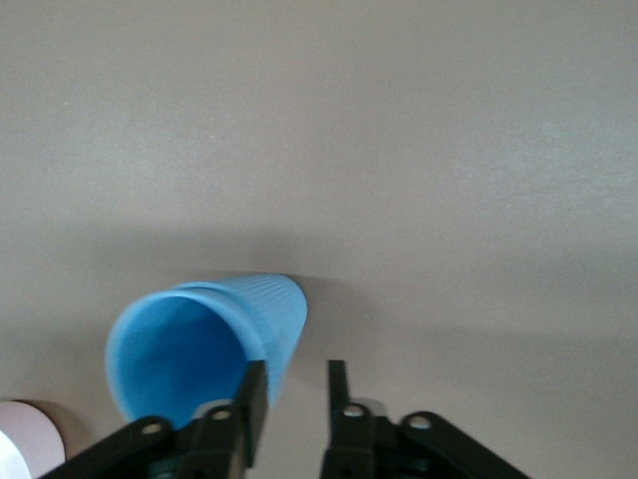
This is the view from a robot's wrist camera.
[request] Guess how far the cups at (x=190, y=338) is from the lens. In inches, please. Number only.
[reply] 8.6
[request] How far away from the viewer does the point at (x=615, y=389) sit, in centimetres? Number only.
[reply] 27.4
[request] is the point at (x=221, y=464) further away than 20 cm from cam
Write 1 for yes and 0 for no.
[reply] 0
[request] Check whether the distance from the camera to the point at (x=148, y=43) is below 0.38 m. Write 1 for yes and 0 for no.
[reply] 1
